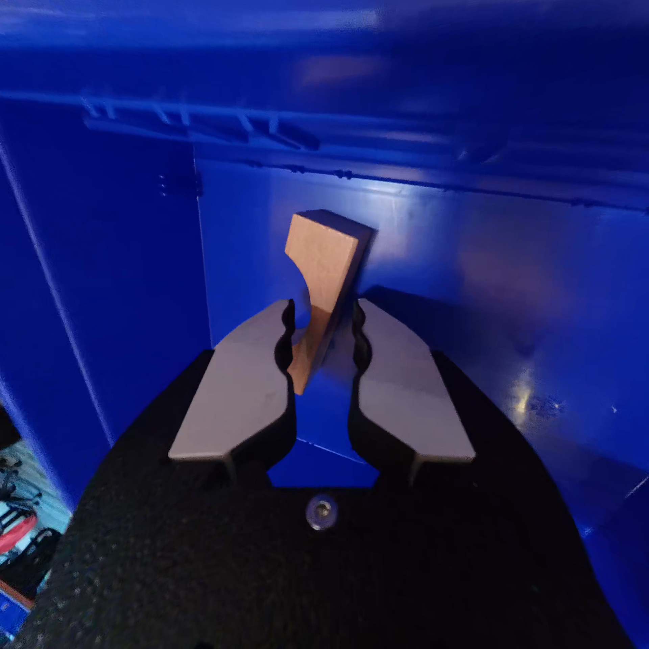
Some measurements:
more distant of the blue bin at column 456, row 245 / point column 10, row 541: point column 10, row 541
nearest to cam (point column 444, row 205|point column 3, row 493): point column 444, row 205
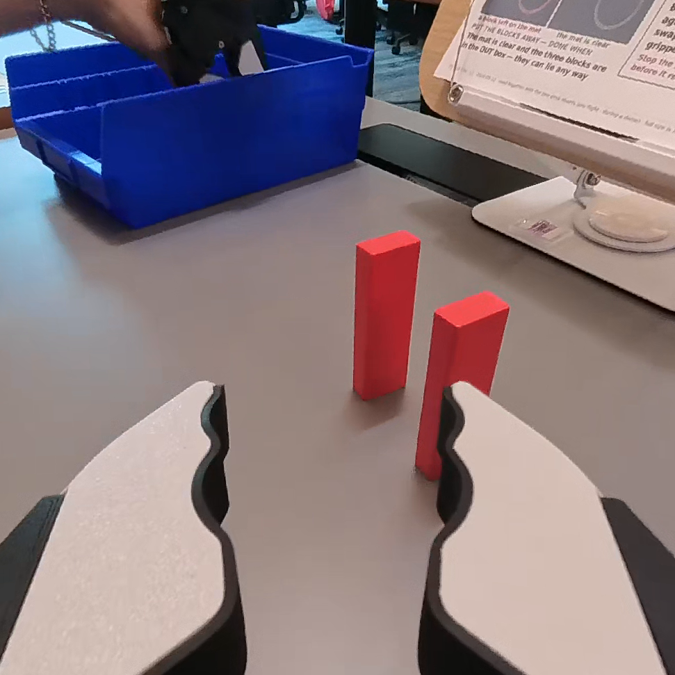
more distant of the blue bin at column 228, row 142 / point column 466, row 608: the blue bin at column 228, row 142
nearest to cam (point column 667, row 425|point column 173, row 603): point column 173, row 603
